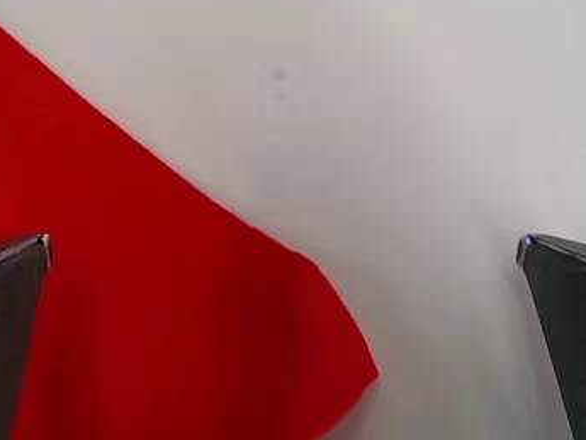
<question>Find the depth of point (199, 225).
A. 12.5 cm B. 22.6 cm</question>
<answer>A</answer>
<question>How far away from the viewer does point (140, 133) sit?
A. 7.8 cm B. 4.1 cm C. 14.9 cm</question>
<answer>C</answer>
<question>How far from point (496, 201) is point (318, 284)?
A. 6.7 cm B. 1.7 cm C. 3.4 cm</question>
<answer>C</answer>
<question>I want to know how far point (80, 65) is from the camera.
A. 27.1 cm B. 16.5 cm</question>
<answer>B</answer>
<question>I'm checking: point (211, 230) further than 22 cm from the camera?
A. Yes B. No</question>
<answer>B</answer>
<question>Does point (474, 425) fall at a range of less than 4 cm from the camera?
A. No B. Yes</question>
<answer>A</answer>
